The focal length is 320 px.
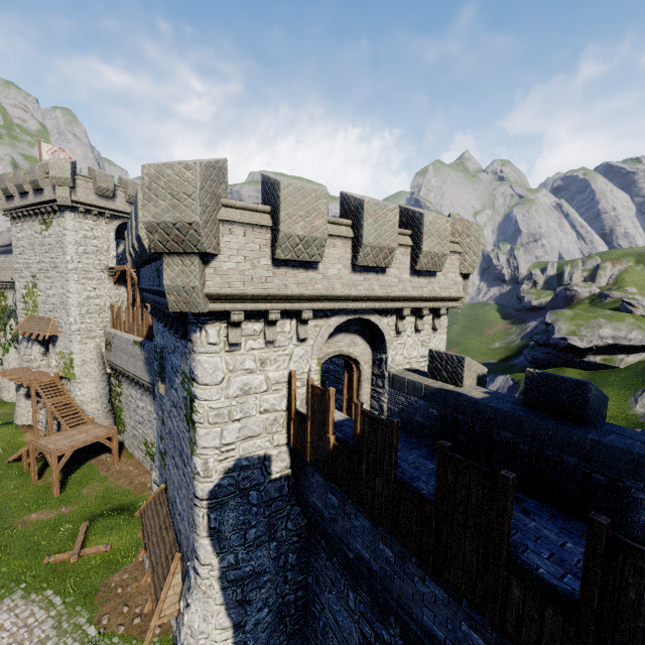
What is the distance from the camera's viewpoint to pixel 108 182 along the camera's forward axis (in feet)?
87.9

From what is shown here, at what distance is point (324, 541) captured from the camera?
9.40 meters

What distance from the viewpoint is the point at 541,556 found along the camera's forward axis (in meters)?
4.35

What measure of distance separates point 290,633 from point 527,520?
966 cm

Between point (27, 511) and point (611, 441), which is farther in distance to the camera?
point (27, 511)

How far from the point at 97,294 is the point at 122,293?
2.15 meters

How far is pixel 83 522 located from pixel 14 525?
13.5ft

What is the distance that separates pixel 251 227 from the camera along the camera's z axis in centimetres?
780

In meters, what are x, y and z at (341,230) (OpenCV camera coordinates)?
(0.53, -2.63, 9.20)

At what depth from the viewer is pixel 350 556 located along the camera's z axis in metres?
7.39

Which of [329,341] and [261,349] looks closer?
[261,349]

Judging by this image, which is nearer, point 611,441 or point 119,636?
point 611,441

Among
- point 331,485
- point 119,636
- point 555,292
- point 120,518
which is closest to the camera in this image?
point 331,485

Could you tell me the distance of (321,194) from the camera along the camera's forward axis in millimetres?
8172

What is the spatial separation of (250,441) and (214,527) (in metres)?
2.36

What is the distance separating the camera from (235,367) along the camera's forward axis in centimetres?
845

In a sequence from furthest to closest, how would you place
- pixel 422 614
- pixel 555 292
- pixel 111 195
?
pixel 555 292 → pixel 111 195 → pixel 422 614

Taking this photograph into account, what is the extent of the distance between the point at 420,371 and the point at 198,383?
7.48 m

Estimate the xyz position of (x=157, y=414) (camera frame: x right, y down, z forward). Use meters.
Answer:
(-7.97, 4.46, 15.60)

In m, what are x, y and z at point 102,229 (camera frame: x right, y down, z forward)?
(-18.82, -7.97, 27.56)

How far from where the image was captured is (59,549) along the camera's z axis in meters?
17.5

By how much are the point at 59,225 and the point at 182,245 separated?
2673 cm

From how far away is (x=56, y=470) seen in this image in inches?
839
